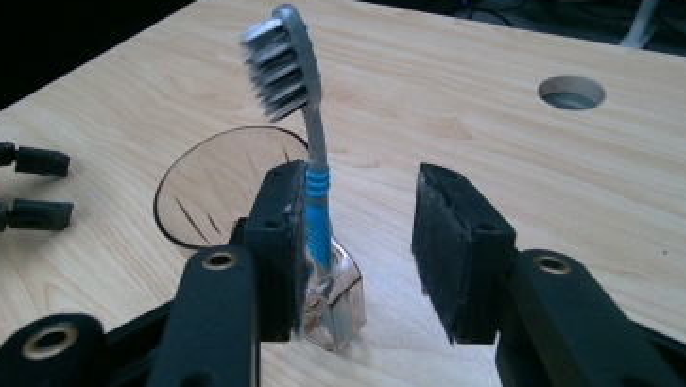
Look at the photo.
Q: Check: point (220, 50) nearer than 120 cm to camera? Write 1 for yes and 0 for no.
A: 1
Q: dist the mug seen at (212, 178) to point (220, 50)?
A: 33.7 cm
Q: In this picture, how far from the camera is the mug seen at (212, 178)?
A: 21.9 cm
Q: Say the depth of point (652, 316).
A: 22.0 cm
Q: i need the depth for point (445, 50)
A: 41.8 cm
